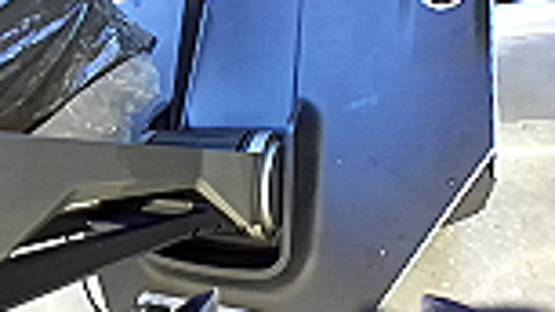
* **greater camera distance (the spot at x=190, y=110, the black bag at x=52, y=41):** The spot at x=190, y=110.
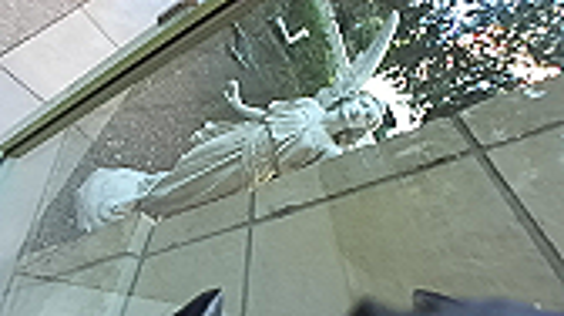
* **greater camera distance (the spot at x=240, y=213, the spot at x=253, y=152):** The spot at x=253, y=152.
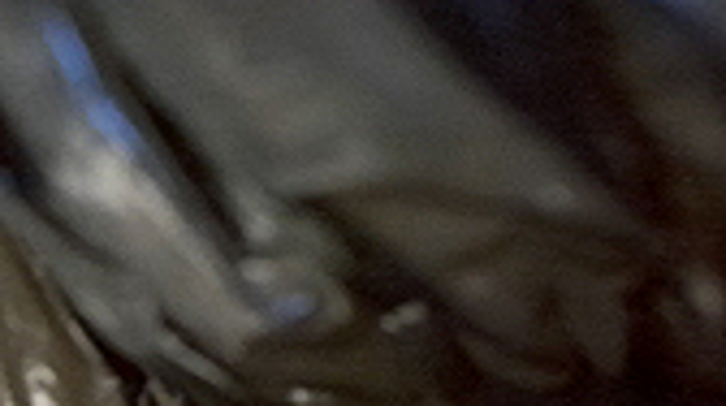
* **greater camera distance (the spot at x=395, y=75, the spot at x=356, y=382):** The spot at x=356, y=382.
